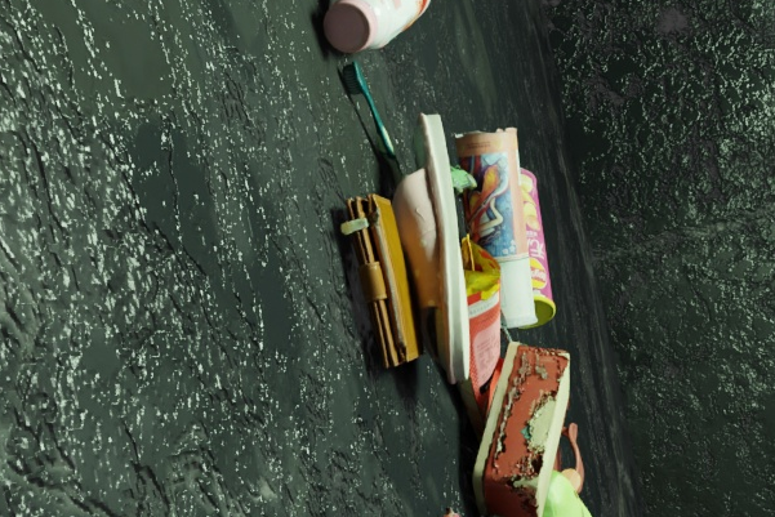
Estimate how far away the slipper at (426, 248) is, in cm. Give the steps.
Opposite edges: (419, 118), (462, 380)
Actual size parallel to the image plane ≈ 23.1 cm
Size in pixels = √((462 − 419)² + (380 − 118)²) = 266 px
Focal length ≈ 1180 px
Depth = focal length × actual size ÷ size in pixels = 1180 × 23.1 ÷ 266 = 102.5 cm
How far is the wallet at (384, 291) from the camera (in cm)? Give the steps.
Opposite edges: (358, 197), (412, 361)
Actual size parallel to the image plane ≈ 13.5 cm
Size in pixels = √((412 − 358)² + (361 − 197)²) = 173 px
Depth = focal length × actual size ÷ size in pixels = 1180 × 13.5 ÷ 173 = 92.1 cm
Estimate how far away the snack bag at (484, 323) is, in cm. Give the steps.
Opposite edges: (479, 246), (479, 432)
Actual size parallel to the image plane ≈ 18.6 cm
Size in pixels = 432 − 246 = 186 px
Depth = focal length × actual size ÷ size in pixels = 1180 × 18.6 ÷ 186 = 118.0 cm
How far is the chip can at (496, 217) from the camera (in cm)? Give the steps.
Opposite edges: (484, 131), (507, 328)
Actual size parallel to the image plane ≈ 22.0 cm
Size in pixels = √((507 − 484)² + (328 − 131)²) = 198 px
Depth = focal length × actual size ÷ size in pixels = 1180 × 22.0 ÷ 198 = 131.1 cm
